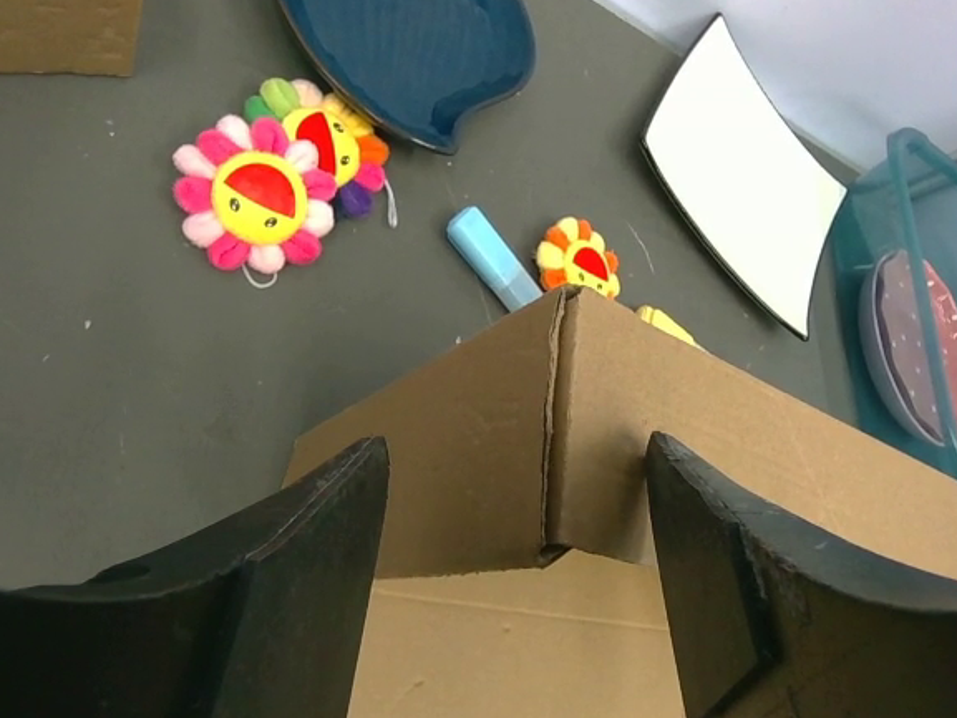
### How far the fingers are from the box at pixel 518,436 (mm)? Answer in a sentence.
The box at pixel 518,436 sits 6mm from the gripper's fingertips.

